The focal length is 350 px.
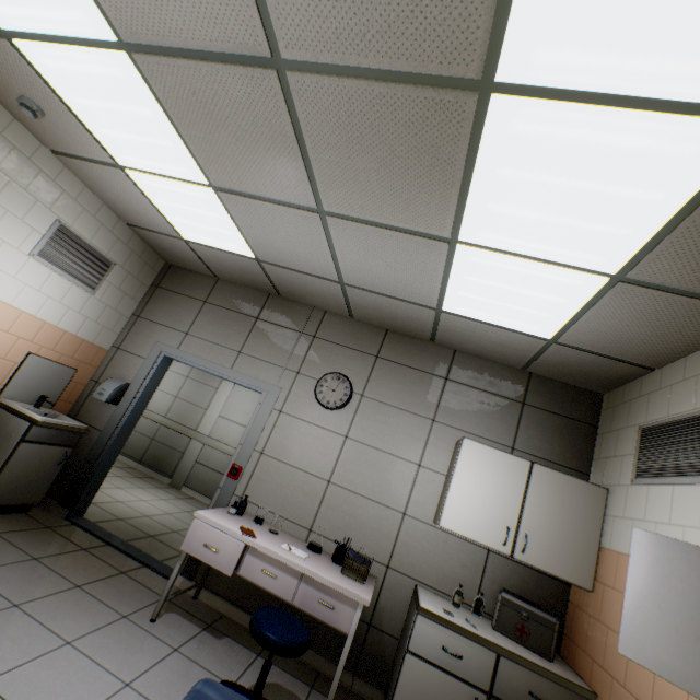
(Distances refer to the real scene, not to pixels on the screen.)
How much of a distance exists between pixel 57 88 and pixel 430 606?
470 cm

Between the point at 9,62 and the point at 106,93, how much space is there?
0.80m

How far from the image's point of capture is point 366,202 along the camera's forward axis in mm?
2363

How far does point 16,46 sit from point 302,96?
210 centimetres

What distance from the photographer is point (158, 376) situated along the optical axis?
14.7 feet

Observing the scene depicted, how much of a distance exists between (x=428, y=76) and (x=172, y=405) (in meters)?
7.88

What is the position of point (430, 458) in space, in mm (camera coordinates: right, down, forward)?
(825, 1117, 3594)

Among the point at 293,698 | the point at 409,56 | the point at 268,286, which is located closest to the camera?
the point at 409,56

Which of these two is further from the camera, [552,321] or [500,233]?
[552,321]

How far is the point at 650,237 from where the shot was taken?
1.81m

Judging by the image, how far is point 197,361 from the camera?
435cm

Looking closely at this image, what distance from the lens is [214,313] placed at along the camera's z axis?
4.59m

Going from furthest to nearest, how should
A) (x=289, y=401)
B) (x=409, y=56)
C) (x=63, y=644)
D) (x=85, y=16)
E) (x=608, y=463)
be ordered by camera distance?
(x=289, y=401) → (x=608, y=463) → (x=63, y=644) → (x=85, y=16) → (x=409, y=56)

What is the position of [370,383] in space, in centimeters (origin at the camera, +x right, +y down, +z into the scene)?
(23, 38, 397)

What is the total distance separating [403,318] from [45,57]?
3342 millimetres

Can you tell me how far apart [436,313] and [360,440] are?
61.2 inches

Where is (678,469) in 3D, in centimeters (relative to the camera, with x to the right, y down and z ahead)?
(212, 77, 226)

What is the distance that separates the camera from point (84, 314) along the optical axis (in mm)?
4164

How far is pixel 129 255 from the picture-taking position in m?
4.47

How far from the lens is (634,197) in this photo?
5.41 feet

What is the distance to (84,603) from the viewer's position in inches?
106

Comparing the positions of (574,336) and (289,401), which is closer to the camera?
(574,336)

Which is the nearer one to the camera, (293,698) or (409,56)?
(409,56)
